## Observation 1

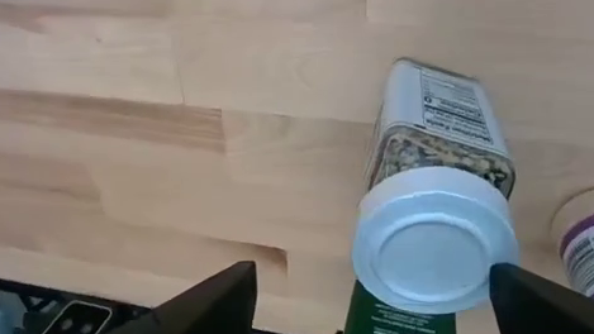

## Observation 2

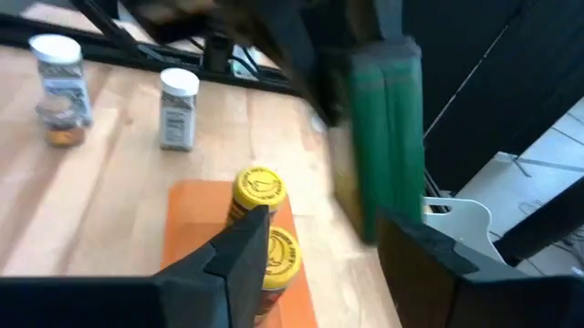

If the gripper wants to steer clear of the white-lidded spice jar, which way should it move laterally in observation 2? right
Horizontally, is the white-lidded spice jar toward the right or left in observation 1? right
